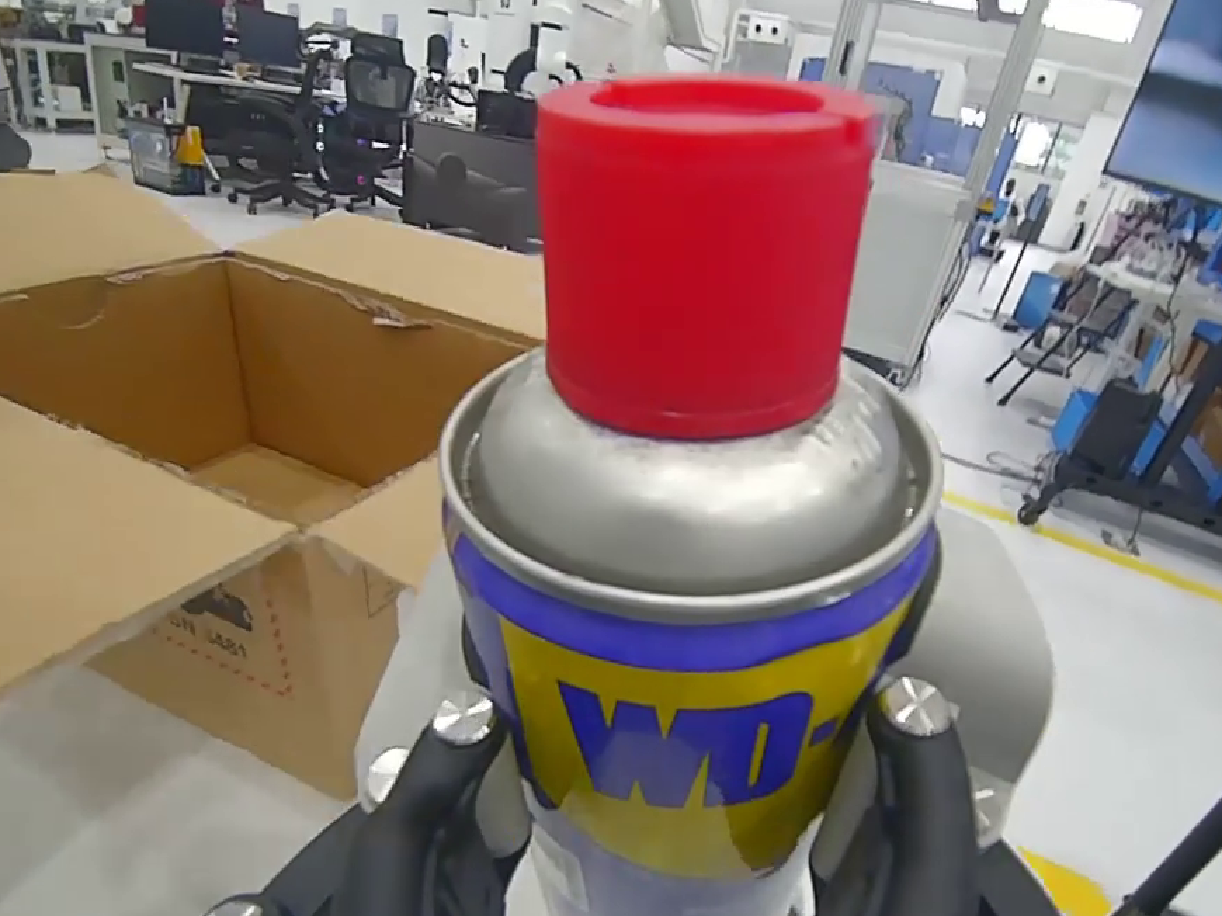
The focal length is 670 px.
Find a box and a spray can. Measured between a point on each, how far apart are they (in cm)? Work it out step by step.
Box: at (181, 419), depth: about 49.2 cm
Spray can: at (693, 512), depth: about 7.1 cm
Gap across the image: about 37.4 cm
Depth gap = 49.2 - 7.1 = 42.1 cm
Straight-line distance = sqrt(gap across the image^2 + depth gap^2) = sqrt(37.4^2 + 42.1^2) = 56.3 cm
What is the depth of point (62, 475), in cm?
22.7
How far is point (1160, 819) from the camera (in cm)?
126.9
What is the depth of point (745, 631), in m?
0.072
